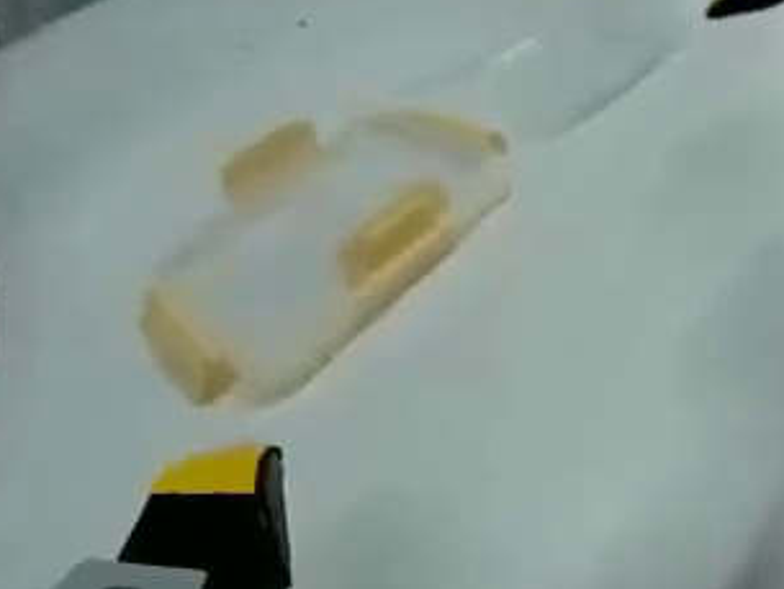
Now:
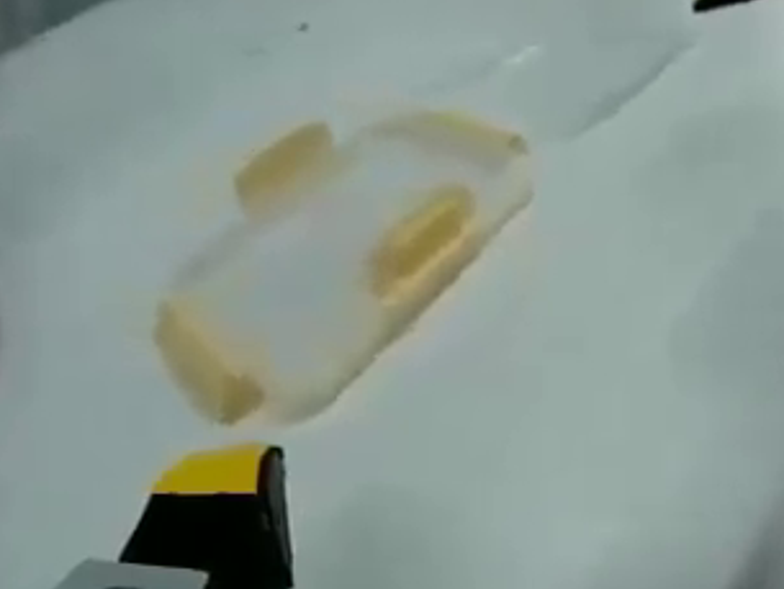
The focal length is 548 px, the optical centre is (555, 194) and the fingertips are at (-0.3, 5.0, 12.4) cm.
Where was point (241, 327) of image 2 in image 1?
[222, 316]
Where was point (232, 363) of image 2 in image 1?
[210, 348]
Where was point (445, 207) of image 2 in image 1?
[418, 202]
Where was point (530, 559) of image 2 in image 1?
[523, 559]
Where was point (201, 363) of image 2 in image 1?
[185, 351]
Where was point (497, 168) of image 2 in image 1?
[472, 165]
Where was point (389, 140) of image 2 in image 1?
[378, 135]
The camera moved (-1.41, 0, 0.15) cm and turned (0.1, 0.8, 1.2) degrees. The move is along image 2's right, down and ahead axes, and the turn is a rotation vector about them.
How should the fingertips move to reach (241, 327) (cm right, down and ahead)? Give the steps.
Same point in image 1: (222, 316)
Lens distortion: too large to triangulate
Estimated depth ≈ 19.9 cm
Right of the camera ≈ -13.3 cm
Down from the camera ≈ 5.6 cm
Offset = (right, down, depth) - fingertips = (-13.3, 5.6, 19.9) - (-0.3, 5.0, 12.4) = (-13.0, 0.6, 7.5) cm
If I closed now, would that point be between the fingertips? no
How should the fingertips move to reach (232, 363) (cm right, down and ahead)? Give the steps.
Same point in image 1: (210, 348)
Lens distortion: too large to triangulate
Estimated depth ≈ 17.0 cm
Right of the camera ≈ -12.0 cm
Down from the camera ≈ 6.3 cm
Offset = (right, down, depth) - fingertips = (-12.0, 6.3, 17.0) - (-0.3, 5.0, 12.4) = (-11.7, 1.3, 4.6) cm
If I closed now, would that point be between the fingertips? no
